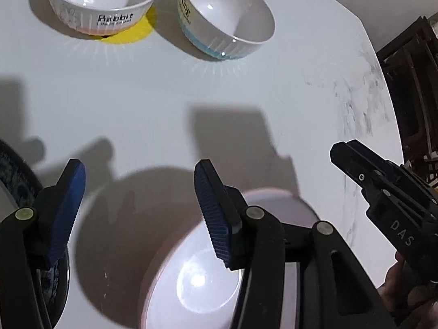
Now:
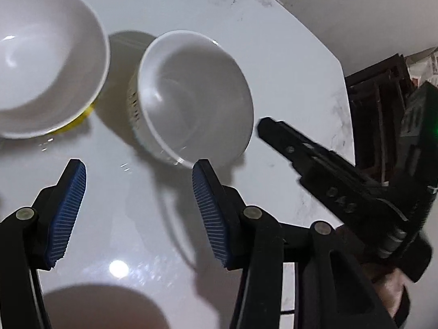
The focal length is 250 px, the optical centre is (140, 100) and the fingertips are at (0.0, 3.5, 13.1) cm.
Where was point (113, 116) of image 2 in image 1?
[169, 33]
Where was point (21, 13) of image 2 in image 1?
out of view
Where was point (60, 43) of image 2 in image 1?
out of view
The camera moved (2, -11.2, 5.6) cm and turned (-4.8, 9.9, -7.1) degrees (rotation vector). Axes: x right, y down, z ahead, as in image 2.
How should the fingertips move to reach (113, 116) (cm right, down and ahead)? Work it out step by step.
Same point in image 1: (169, 33)
Lens distortion: small
Without the rotation = (169, 33) rotated by (4.8, -9.9, 7.1) degrees = (135, 12)
Parallax in y = 12 - 116 = -104 px
Pixels from centre = 12 - 100 = -88 px
Depth = (focal length · move down - pixels from centre · move ahead) / parallax = (250 · (-11.2) - (-88) · 5.6) / (-104) = (-2800 - (-492.8)) / (-104) = -2307.2 / (-104) = 22.2 cm
Right of the camera = (x - centre x) · depth / focal length = (113 - 140) · 22.2 / 250 = -2.4 cm
Down from the camera = (y - centre y) · depth / focal length = (116 - 100) · 22.2 / 250 = 1.4 cm
From the fingertips = (right, down, depth) - fingertips = (-2.4, 1.4, 22.2) - (0.0, 3.5, 13.1) = (-2.4, -2.1, 9.1) cm
Between the fingers? no
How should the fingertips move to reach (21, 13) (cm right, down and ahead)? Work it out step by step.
Same point in image 1: out of view, so can't triangulate
Depth ≈ 16.9 cm
Right of the camera ≈ -9.2 cm
Down from the camera ≈ -6.7 cm
From the fingertips = (right, down, depth) - fingertips = (-9.2, -6.7, 16.9) - (0.0, 3.5, 13.1) = (-9.2, -10.2, 3.8) cm
Between the fingers? no
